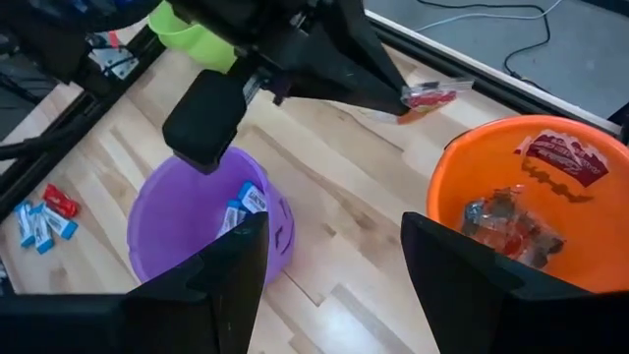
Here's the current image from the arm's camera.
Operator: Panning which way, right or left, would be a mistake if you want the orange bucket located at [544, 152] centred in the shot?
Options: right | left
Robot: left
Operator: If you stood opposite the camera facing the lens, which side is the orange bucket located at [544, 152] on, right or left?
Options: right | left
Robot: left
